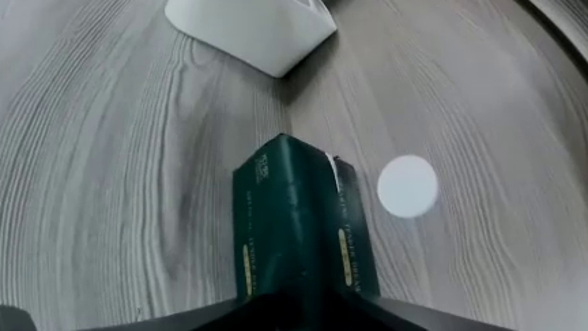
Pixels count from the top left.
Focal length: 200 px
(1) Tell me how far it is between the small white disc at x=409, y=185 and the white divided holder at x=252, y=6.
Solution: 22.5 cm
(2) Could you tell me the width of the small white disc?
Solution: 4.8 cm
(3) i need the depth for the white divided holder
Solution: 16.0 cm
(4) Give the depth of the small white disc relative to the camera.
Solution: 14.8 cm
